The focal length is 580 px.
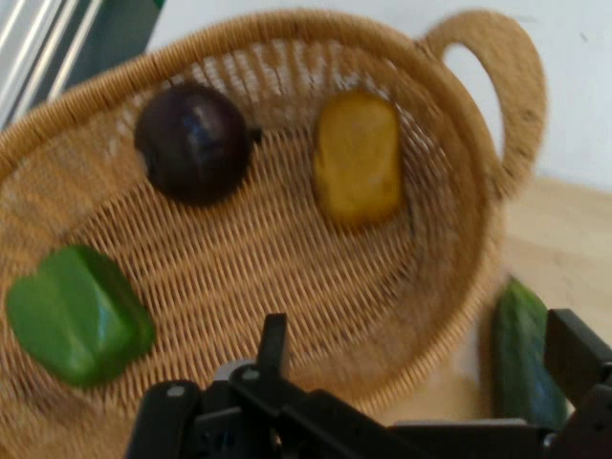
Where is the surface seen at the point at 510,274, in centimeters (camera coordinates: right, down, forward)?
(12.2, 2.8, 34.7)

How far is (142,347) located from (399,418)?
0.162m

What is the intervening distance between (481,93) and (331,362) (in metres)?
0.207

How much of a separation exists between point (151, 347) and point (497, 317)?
214 mm

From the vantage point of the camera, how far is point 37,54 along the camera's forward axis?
0.525 metres

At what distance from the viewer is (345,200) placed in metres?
0.339

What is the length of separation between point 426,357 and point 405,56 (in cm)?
17.4

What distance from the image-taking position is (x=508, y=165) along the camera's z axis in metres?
0.296

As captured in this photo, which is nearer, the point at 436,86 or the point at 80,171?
the point at 436,86

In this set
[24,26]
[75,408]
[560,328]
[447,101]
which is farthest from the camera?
[24,26]

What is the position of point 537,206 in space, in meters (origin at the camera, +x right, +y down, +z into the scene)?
(0.144, -0.014, 0.363)

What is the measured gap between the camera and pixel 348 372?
34.4cm

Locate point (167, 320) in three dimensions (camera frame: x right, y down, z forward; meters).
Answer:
(-0.092, 0.061, 0.386)

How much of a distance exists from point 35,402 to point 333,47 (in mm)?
296

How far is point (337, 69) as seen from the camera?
1.239 feet

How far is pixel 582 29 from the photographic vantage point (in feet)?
1.297

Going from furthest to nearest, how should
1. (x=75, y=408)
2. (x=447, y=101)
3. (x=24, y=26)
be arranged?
1. (x=24, y=26)
2. (x=75, y=408)
3. (x=447, y=101)

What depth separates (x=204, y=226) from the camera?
0.402 metres

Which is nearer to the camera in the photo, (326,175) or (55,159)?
(326,175)

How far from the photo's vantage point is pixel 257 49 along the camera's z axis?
37.8 centimetres

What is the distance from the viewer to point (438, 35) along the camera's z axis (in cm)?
32.2

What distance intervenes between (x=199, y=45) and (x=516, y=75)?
19.6 cm
